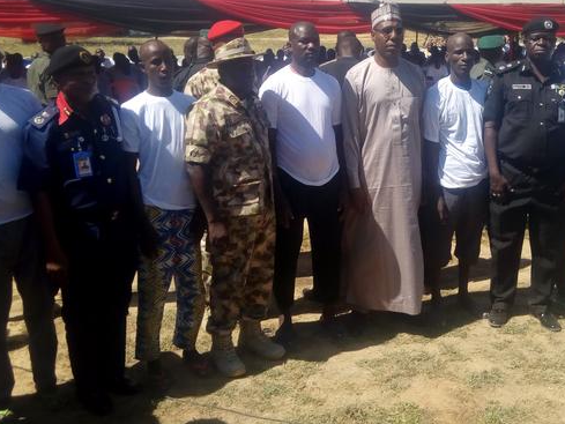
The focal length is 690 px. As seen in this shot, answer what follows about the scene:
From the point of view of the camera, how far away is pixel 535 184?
423 centimetres

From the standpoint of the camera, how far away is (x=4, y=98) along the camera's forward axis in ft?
10.9

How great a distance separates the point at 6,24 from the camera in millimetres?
6146

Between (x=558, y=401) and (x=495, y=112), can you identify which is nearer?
(x=558, y=401)

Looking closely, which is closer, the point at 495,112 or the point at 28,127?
the point at 28,127

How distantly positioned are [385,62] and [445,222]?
1.12m

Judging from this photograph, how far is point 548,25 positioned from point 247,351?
2.72m

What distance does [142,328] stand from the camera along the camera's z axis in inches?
151

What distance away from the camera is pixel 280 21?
705 cm

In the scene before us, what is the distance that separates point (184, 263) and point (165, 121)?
30.0 inches

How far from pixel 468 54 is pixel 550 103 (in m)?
0.59

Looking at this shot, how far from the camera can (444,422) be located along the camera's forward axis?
342 cm

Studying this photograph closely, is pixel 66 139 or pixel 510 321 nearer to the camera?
pixel 66 139

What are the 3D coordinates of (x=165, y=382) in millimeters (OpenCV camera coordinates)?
(-651, 963, 3963)

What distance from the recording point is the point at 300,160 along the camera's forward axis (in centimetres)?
402

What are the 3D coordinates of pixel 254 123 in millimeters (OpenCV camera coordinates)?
(-145, -477, 3723)

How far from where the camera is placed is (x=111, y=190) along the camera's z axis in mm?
3361

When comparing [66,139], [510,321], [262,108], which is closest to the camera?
[66,139]

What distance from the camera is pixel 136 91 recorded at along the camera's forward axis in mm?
7667

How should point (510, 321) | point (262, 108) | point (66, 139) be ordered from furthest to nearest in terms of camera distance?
point (510, 321)
point (262, 108)
point (66, 139)

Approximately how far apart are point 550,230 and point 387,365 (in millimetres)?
1416

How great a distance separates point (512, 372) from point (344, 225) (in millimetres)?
1384

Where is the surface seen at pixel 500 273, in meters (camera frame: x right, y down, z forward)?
(1.47, 0.41, 4.53)
